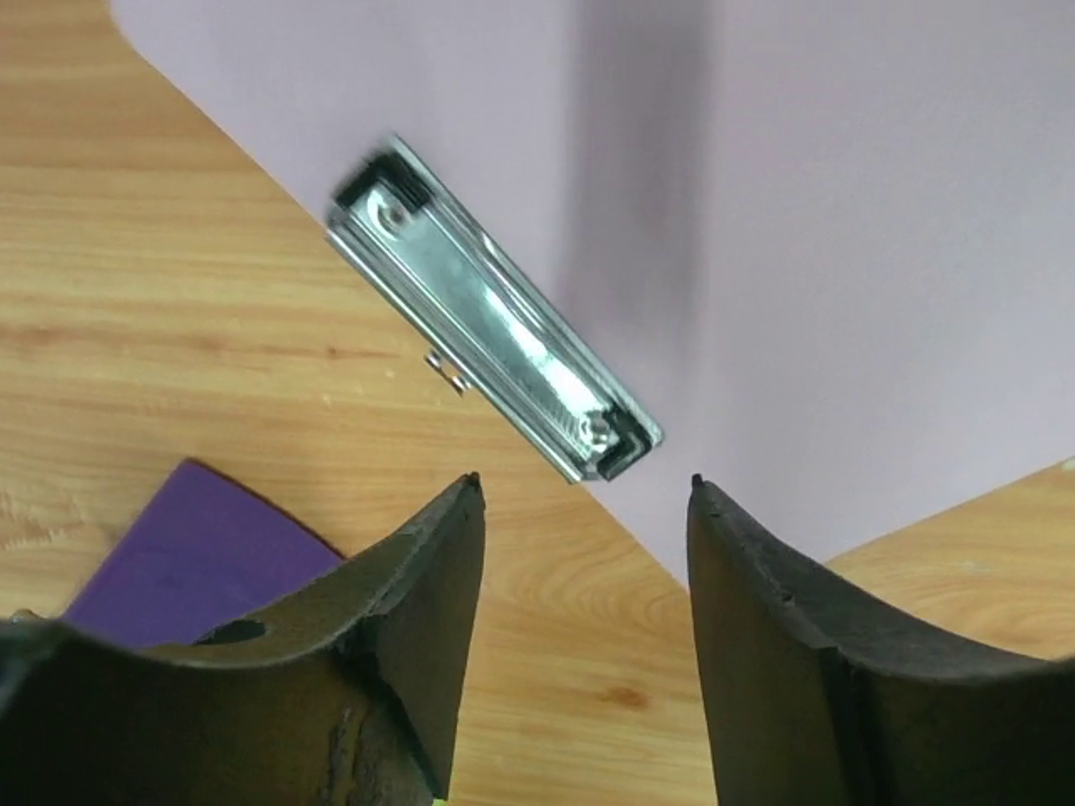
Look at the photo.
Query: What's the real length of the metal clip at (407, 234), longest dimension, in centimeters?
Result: 9.8 centimeters.
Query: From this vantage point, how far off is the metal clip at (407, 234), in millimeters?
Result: 172 millimeters.
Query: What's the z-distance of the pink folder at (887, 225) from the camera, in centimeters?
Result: 15.2 centimeters.
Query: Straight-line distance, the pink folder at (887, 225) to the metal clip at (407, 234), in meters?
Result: 0.108 meters.
